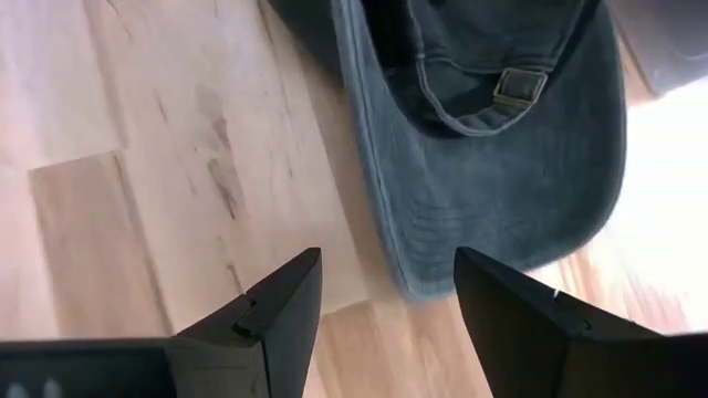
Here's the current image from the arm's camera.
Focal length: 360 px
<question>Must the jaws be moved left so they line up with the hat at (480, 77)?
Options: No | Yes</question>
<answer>No</answer>
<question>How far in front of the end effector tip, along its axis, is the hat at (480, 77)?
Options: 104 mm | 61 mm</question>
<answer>104 mm</answer>
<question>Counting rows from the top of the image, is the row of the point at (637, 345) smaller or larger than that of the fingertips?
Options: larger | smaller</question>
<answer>larger</answer>
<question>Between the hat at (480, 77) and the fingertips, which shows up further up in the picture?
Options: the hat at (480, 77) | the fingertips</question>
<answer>the hat at (480, 77)</answer>
